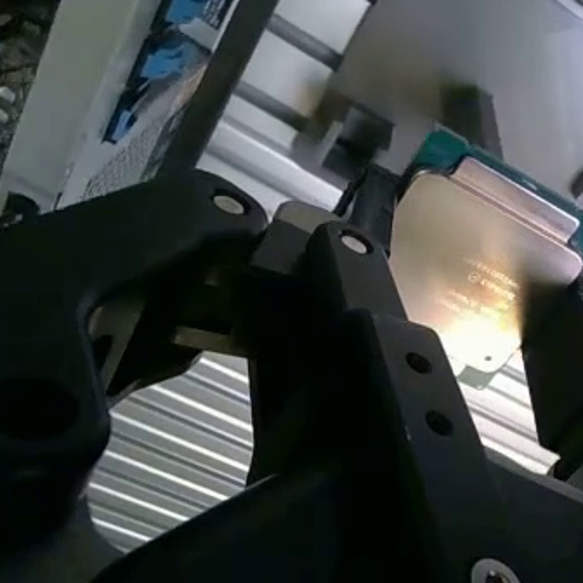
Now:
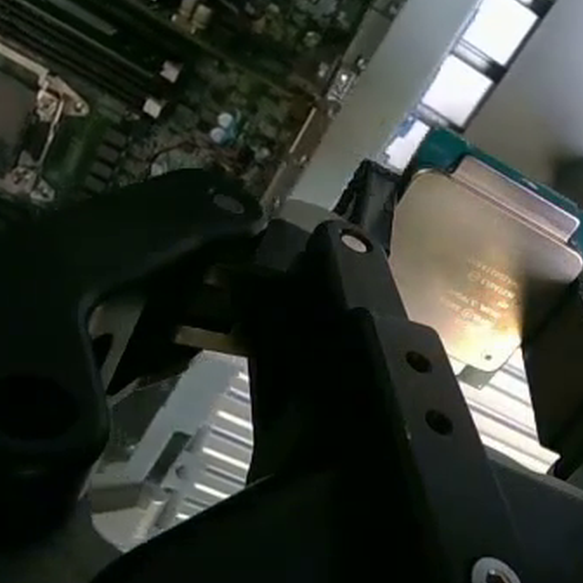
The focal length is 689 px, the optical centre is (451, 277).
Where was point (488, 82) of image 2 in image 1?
[365, 3]
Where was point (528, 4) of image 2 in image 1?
out of view
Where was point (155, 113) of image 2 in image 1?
out of view
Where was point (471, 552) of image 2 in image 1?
on the gripper
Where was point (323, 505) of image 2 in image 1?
on the gripper
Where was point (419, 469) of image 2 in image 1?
on the gripper
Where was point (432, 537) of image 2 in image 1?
on the gripper
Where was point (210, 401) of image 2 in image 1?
out of view
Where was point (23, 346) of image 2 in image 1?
on the gripper
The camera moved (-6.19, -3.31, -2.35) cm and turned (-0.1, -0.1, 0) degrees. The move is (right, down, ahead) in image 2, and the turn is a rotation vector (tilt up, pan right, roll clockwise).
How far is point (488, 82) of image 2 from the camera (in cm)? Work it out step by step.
Match in image 1: (365, 3)
Lens distortion: small
Corrected for the turn = (365, 3) rotated by (0.1, 0.1, 0) degrees = (366, 2)
Shift in x = 366 - 488 = -122 px
Pixels from centre = 366 - 451 = -85 px
Depth = (focal length * move right - pixels from centre * move ahead) / shift = (689 * (-6.19) - (-85) * (-2.35)) / (-122) = (-4264.91 - 199.75) / (-122) = -4464.66 / (-122) = 36.6 cm
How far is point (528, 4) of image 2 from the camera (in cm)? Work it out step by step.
Match in image 1: out of view, so can't triangulate
Depth ≈ 34.2 cm
